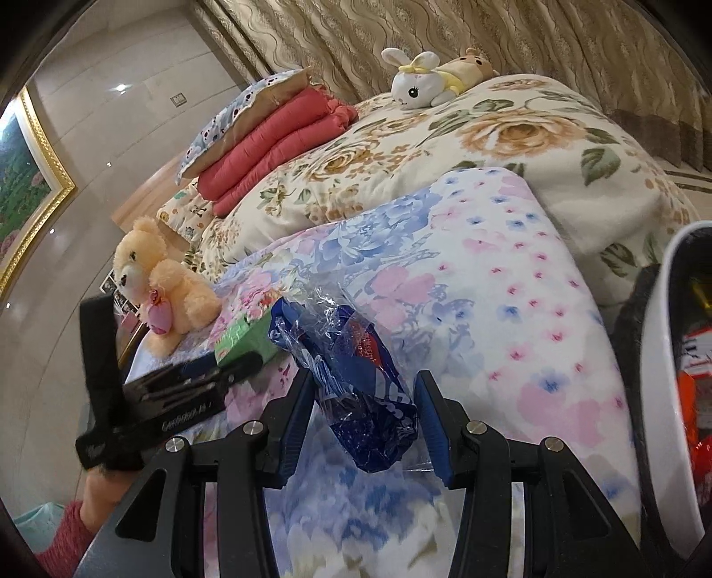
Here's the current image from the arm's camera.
The extra depth of the surface at x=358, y=200 over the blue plastic wrapper at x=356, y=383 is 30.9 centimeters.
The camera's distance to the surface at x=382, y=424 comes out to 10.0 centimeters.
The actual distance between the blue plastic wrapper at x=356, y=383 and the surface at x=345, y=262 is close to 19.6 centimeters.
